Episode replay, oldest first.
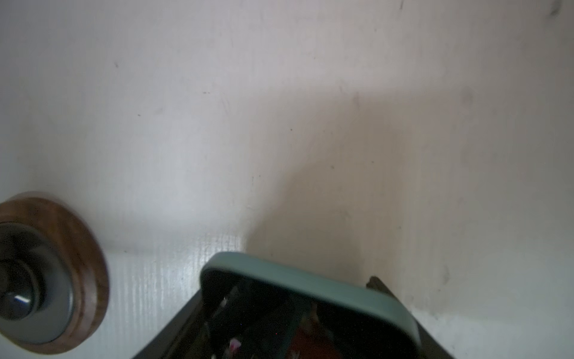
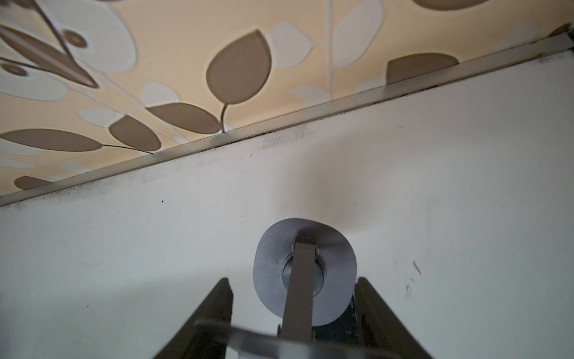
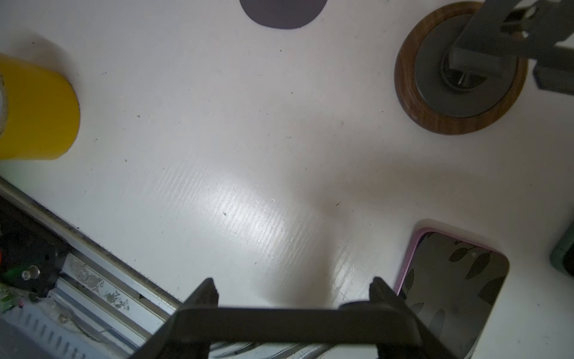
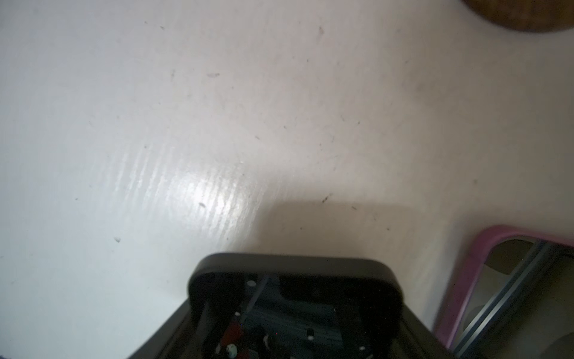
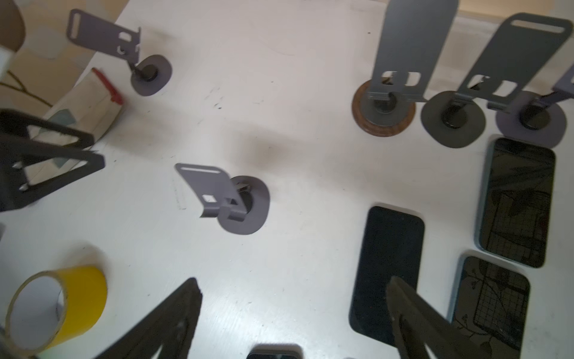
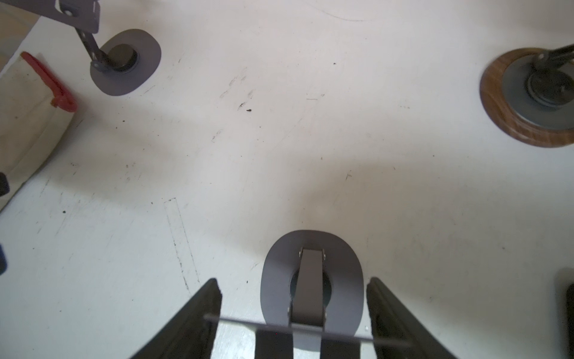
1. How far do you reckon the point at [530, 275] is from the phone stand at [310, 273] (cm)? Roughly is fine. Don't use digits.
Seventeen centimetres.
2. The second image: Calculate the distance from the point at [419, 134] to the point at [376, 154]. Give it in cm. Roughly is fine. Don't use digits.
Six centimetres.
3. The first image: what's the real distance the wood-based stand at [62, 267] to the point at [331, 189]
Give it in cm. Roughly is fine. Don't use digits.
Fifteen centimetres.
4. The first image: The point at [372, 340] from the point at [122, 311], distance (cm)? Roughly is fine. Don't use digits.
Fifteen centimetres.
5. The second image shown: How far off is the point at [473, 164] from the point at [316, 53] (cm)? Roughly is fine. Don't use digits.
Twenty-two centimetres.
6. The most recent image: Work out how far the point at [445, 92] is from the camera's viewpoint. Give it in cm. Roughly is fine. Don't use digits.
Twenty centimetres.
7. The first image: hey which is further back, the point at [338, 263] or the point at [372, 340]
The point at [338, 263].
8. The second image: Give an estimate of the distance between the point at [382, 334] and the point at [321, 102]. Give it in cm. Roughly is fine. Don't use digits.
Thirty centimetres.
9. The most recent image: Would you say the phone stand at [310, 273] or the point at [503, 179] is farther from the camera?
The point at [503, 179].
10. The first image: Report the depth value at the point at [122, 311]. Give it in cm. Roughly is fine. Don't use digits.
Twelve centimetres.
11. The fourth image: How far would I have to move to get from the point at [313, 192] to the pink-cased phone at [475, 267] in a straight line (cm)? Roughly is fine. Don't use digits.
Eight centimetres.
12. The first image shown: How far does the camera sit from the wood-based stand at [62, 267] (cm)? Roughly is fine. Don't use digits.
Eleven centimetres.
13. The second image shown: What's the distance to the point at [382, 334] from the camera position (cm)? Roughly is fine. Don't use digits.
Six centimetres.
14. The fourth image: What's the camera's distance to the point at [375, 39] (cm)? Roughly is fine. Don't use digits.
Eight centimetres.
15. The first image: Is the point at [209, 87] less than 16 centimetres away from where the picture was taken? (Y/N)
Y.
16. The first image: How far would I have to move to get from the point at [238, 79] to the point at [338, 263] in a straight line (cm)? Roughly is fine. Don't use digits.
Ten centimetres.
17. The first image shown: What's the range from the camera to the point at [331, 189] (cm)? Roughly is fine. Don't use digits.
Ten centimetres.
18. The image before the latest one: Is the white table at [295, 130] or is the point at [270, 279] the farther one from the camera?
The white table at [295, 130].
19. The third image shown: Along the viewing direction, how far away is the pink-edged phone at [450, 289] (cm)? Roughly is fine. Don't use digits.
Seventeen centimetres.
